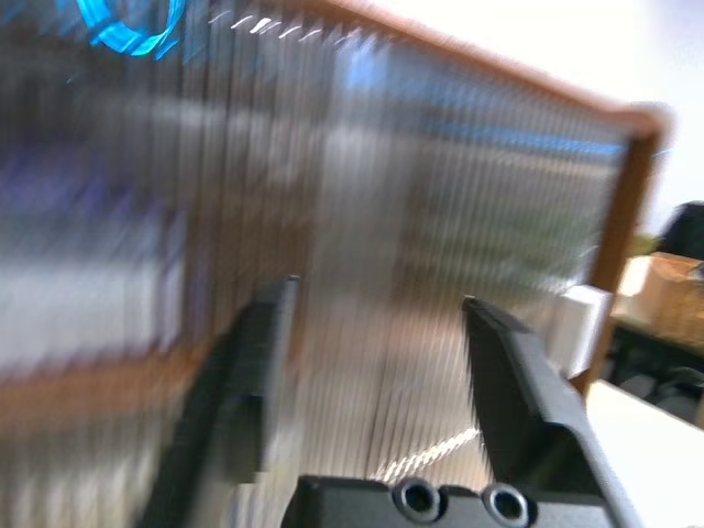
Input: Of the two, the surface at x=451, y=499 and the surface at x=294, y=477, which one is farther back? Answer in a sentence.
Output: Of the surface at x=451, y=499 and the surface at x=294, y=477, the more remote from the camera is the surface at x=294, y=477.
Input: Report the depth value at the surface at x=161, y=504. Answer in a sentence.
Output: From where the picture was taken, the surface at x=161, y=504 is about 6 centimetres away.
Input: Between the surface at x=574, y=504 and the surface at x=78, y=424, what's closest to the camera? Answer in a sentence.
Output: Of the surface at x=574, y=504 and the surface at x=78, y=424, the lower depth value goes to the surface at x=574, y=504.
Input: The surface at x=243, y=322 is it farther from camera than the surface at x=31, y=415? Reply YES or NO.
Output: NO
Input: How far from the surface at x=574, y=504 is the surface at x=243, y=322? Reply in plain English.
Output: Straight-line distance, the surface at x=243, y=322 to the surface at x=574, y=504: 7 centimetres.
